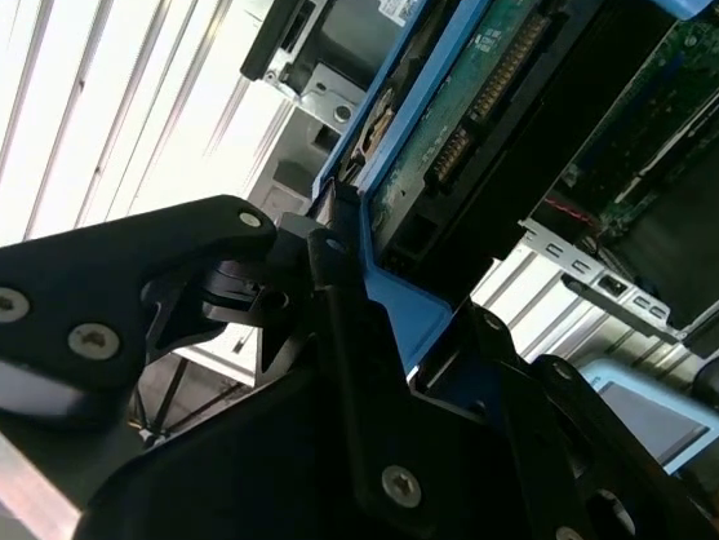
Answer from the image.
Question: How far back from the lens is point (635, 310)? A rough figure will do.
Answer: 0.34 m

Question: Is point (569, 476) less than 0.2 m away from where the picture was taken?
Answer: yes

